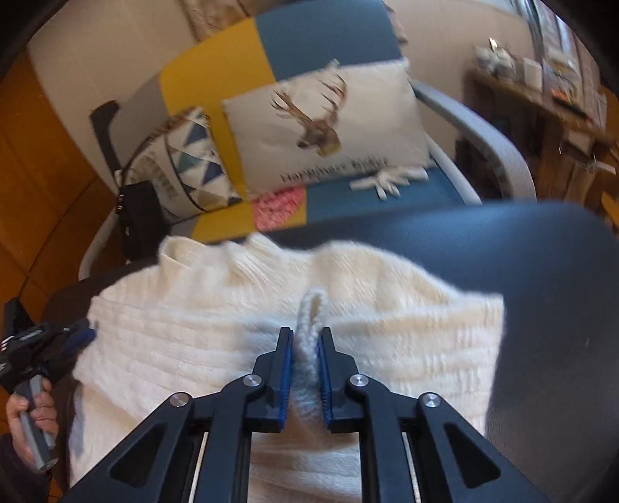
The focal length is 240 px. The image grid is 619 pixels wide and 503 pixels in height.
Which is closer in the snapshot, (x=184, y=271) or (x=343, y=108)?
(x=184, y=271)

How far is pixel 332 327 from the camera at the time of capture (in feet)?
0.484

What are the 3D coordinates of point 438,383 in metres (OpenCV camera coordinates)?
(0.076, 0.064, 0.108)

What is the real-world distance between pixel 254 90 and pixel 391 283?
24.50 inches

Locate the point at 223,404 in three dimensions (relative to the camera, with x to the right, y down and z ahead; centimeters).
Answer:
(-2.7, 4.5, 6.7)

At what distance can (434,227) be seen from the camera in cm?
19.6

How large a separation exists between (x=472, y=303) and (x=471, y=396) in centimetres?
5.8

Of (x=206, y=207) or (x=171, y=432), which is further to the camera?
(x=206, y=207)

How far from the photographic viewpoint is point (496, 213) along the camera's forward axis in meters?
0.181

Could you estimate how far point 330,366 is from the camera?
0.303ft

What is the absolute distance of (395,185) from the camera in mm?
510

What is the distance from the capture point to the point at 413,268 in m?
0.160

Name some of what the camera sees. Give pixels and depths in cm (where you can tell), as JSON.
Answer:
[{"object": "cream knitted sweater", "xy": [193, 329], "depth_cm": 17.4}, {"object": "black handbag", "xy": [135, 216], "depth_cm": 57.2}, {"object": "deer pillow", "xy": [329, 124], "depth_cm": 47.0}, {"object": "triangle-pattern pillow", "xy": [185, 163], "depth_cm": 56.9}, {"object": "cluttered wooden table", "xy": [541, 96]}]

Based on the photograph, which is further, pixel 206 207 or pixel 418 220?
pixel 206 207

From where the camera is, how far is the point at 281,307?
0.179 metres

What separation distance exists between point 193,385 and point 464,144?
1245 mm

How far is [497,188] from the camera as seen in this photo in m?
0.667

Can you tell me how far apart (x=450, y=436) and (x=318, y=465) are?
85 mm
